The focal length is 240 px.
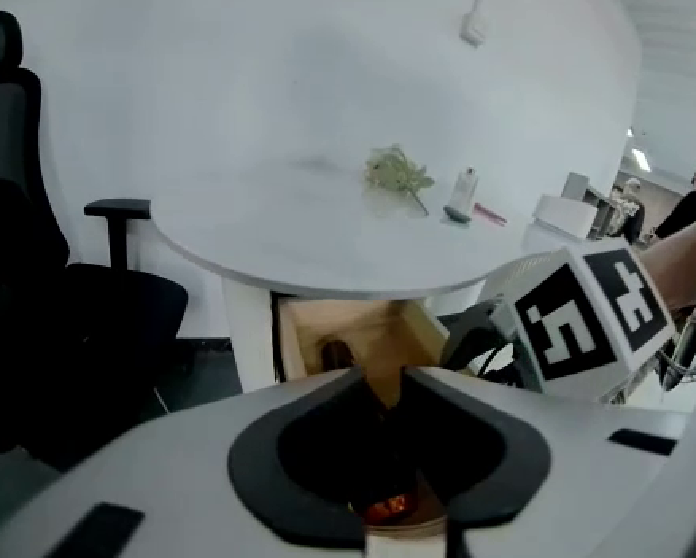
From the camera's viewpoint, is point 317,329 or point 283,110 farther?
point 283,110

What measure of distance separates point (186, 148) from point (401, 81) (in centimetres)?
63.6

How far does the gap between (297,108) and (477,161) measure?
675 millimetres

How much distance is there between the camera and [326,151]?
2.140ft

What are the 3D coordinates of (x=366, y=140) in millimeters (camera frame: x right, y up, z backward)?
(46, 417, -654)

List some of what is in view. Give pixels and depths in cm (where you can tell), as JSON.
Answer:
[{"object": "drawer", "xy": [353, 342]}, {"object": "green sprig", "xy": [394, 172], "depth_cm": 51.8}, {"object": "round white table", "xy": [275, 223]}, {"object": "small bottle", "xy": [461, 193], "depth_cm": 64.8}]

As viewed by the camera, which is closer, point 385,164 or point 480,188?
point 385,164

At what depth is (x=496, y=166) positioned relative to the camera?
80.3 cm

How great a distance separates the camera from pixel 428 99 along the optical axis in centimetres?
61.0

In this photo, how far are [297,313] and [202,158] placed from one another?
1.788ft

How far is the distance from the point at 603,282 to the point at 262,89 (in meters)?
0.753

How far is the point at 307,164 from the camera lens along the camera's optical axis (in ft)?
2.166

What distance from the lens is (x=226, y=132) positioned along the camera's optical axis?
55.4 cm

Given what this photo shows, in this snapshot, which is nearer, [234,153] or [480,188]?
[234,153]

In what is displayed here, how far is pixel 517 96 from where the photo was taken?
641 millimetres

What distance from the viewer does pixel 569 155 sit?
857mm

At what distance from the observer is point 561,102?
67.8 cm

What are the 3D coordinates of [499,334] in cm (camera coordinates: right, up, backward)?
(12.2, -4.8, -17.0)
